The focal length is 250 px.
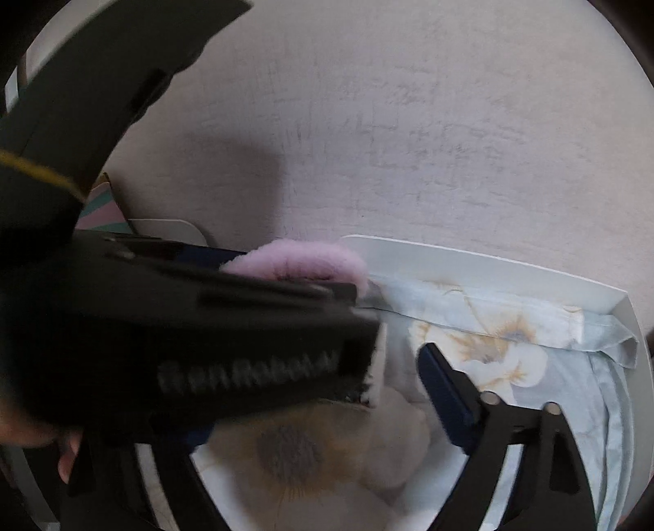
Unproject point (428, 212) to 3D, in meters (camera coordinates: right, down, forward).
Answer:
(0.055, -0.035, 0.128)

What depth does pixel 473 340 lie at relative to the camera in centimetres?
12.6

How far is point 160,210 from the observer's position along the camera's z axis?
0.589ft

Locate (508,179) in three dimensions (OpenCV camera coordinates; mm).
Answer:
(93, -50, 99)

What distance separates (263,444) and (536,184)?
0.194 m

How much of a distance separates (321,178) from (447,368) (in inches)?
4.46

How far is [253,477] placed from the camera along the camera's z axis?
8.6 cm

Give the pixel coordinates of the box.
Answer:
[378, 368]

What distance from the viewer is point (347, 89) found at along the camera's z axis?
94 millimetres

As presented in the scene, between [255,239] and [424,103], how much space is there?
14.2 centimetres

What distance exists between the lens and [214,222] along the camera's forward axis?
0.576 feet

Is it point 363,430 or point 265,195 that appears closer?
point 363,430

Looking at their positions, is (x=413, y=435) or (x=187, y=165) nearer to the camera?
(x=413, y=435)

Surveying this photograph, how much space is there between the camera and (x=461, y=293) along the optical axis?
140 mm

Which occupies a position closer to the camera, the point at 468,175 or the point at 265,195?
the point at 468,175

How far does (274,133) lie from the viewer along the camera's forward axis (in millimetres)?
118

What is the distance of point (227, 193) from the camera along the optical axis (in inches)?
6.08

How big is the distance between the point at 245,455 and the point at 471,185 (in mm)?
178
